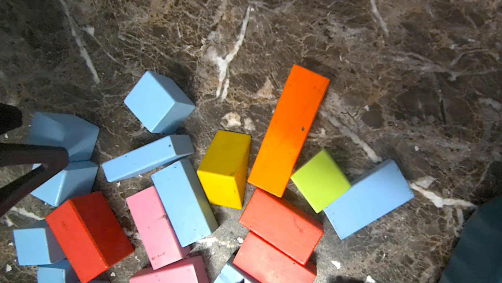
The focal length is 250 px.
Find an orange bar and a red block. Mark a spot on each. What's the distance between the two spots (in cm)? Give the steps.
Orange bar: at (305, 85), depth ~ 17.8 cm
Red block: at (83, 222), depth ~ 19.3 cm
Offset in the image plane ~ 19.8 cm
Depth offset = 19.3 - 17.8 = 1.5 cm
Total distance = sqrt(offset in the image plane**2 + depth offset**2) = sqrt(19.8**2 + 1.5**2) = 19.9 cm
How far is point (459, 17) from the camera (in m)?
0.175
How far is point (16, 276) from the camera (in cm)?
24.0
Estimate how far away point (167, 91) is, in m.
0.177
